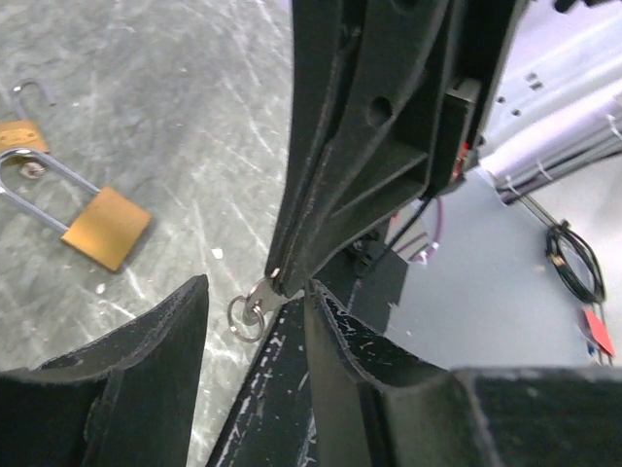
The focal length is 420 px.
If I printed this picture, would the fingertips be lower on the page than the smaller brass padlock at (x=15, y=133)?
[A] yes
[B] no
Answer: A
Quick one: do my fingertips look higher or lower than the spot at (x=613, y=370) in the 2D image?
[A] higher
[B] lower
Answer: A
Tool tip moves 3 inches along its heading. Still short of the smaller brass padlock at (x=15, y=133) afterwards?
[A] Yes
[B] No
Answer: A
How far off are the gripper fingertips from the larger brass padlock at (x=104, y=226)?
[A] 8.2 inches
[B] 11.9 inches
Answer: A
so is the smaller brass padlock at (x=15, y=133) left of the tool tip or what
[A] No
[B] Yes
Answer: B
